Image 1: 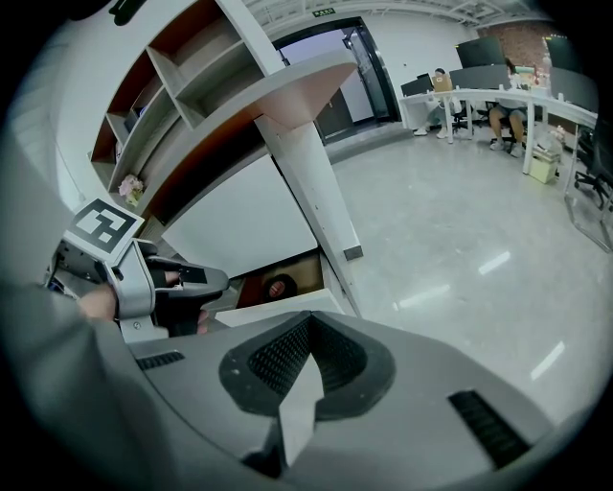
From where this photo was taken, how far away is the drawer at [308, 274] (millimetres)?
Approximately 297 millimetres
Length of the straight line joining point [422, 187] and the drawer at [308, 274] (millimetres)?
Approximately 1292 millimetres
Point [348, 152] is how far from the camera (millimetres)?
Approximately 2352 millimetres
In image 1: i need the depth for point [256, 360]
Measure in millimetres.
Approximately 54 millimetres
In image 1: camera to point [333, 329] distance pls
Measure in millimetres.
Approximately 79 millimetres
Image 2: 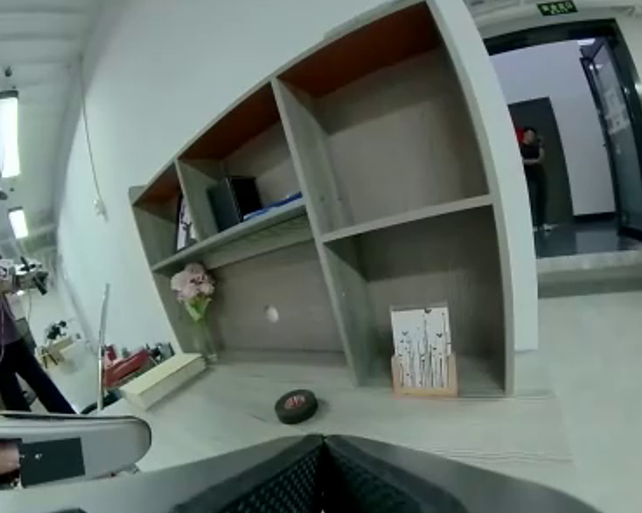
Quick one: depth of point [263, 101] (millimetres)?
Approximately 461 millimetres
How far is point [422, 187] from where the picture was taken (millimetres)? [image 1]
Approximately 991 millimetres
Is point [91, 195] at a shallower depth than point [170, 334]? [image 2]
No
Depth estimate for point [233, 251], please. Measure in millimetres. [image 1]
Approximately 179 millimetres
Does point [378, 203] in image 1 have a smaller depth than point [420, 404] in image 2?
No
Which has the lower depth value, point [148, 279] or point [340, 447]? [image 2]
Point [340, 447]
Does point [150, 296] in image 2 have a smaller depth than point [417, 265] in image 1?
No
